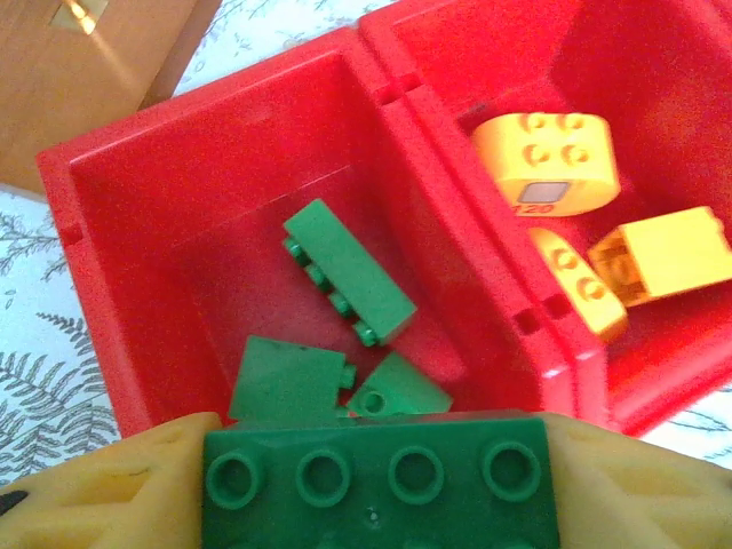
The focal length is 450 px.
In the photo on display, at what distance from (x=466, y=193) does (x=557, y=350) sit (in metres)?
0.055

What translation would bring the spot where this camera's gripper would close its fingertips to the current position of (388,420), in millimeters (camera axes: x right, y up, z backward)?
(2, 7, 11)

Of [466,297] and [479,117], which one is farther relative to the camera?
[479,117]

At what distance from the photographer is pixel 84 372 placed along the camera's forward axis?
0.204m

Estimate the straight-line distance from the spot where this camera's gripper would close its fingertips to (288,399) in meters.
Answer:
0.080

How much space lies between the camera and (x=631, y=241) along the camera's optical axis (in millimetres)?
182

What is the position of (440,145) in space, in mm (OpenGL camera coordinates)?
(23, 42, -145)

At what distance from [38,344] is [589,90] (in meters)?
0.295

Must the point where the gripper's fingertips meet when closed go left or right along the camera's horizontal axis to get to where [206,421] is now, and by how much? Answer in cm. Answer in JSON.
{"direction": "left", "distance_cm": 3.4}

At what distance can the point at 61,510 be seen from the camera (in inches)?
2.39

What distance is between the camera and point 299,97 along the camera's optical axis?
169 millimetres

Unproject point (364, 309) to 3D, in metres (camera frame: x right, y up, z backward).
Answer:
(-0.002, -0.013, -0.176)

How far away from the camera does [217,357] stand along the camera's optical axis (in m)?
0.201

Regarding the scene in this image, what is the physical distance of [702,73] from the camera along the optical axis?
0.168m

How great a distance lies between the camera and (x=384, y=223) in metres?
0.215

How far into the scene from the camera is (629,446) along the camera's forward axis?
0.073m

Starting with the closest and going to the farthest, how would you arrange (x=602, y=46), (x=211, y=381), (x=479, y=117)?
(x=211, y=381) → (x=602, y=46) → (x=479, y=117)

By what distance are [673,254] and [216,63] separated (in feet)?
0.824

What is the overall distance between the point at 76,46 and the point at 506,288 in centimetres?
26.0

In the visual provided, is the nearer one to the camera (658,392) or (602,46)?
(658,392)

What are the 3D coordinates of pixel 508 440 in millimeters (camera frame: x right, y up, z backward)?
(23, -28, -74)

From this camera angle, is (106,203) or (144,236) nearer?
(106,203)

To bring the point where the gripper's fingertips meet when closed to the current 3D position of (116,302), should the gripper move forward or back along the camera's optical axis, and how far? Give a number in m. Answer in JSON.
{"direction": "forward", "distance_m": 0.041}

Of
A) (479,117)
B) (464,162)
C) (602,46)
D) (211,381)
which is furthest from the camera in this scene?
(479,117)

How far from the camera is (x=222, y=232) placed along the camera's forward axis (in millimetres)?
218

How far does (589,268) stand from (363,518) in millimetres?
179

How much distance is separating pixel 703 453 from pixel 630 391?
0.072m
